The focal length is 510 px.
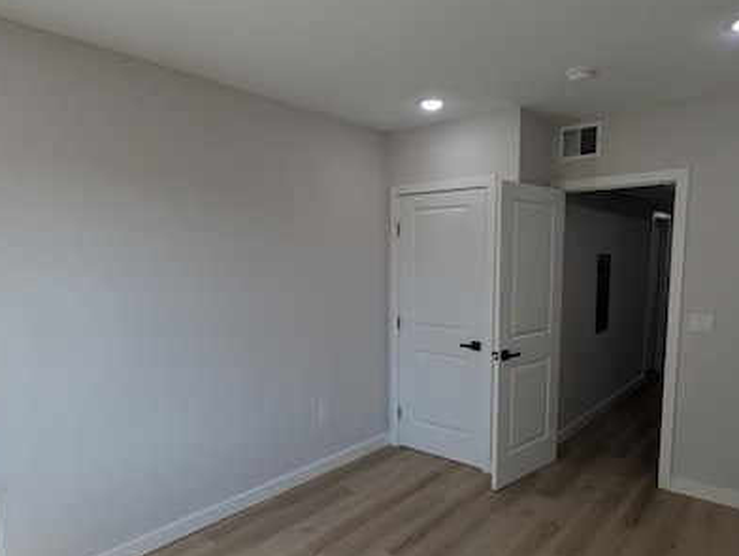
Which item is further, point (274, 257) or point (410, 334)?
point (410, 334)

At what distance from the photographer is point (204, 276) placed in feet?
9.64

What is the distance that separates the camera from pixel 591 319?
461cm

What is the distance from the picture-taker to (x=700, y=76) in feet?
9.01

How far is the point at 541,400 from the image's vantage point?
11.7 feet

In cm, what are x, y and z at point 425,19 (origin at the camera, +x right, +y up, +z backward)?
(24, 106, -222)

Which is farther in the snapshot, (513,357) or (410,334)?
(410,334)

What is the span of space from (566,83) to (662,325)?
5.03m

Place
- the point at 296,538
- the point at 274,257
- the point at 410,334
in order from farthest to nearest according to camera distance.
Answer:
the point at 410,334 → the point at 274,257 → the point at 296,538

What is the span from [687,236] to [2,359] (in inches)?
145

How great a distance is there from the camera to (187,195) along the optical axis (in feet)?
9.38

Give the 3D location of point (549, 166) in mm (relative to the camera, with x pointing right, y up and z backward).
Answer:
(1320, 787, -3684)

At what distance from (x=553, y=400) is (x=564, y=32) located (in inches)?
96.9

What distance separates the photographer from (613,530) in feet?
8.80

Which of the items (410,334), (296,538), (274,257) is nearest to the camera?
(296,538)

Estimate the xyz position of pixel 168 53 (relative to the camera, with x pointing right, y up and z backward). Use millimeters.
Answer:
(-957, 1066, -2633)

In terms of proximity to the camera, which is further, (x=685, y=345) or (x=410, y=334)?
(x=410, y=334)

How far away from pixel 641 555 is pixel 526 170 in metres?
2.42

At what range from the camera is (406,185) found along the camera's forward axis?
3.96 m

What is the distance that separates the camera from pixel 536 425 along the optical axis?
352 centimetres

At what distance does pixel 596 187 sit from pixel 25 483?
3689mm

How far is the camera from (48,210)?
7.78 ft

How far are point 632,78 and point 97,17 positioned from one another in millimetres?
2618
